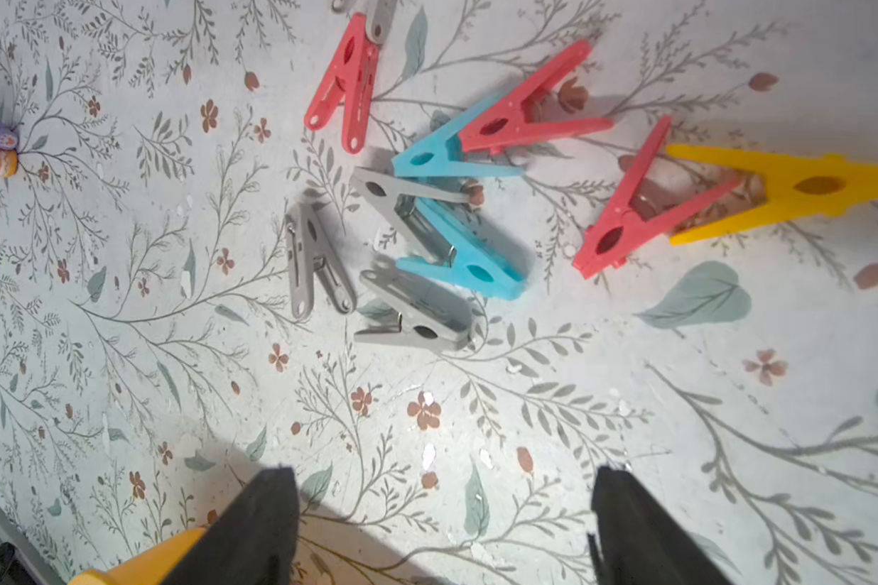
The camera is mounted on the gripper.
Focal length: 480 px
**Sweeping your eyes right to left across the picture, which one do you see second, the grey peg at [427, 330] or the red clothespin at [621, 232]?**
The grey peg.

**Along the image's horizontal, which way should someone push the grey peg at [427, 330] to move it toward the red clothespin at [621, 232], left or right?**
Right.

